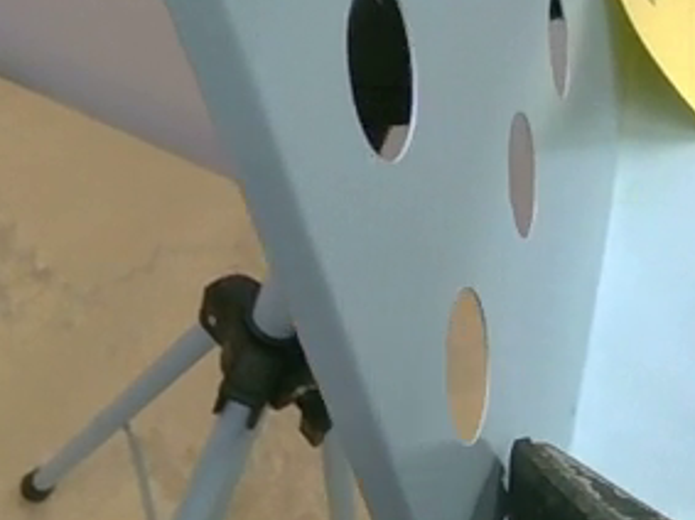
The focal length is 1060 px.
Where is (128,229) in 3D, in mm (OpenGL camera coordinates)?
(-177, 24, -840)

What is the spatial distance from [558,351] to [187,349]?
312 mm

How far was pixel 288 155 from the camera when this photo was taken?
0.102m

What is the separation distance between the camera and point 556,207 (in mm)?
201

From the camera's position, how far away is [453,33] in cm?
15.3

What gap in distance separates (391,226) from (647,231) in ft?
0.447

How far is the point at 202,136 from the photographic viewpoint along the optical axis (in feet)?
3.023

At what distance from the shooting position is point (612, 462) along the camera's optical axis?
0.195 meters

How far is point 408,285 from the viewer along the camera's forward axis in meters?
0.129

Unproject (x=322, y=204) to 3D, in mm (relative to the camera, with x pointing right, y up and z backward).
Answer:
(-3, 6, -108)

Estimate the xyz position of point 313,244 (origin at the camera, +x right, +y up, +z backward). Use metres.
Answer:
(-0.004, 0.002, -0.106)

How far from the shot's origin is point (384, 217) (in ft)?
0.404

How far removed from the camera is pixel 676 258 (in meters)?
0.239

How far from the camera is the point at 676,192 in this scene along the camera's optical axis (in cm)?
25.6
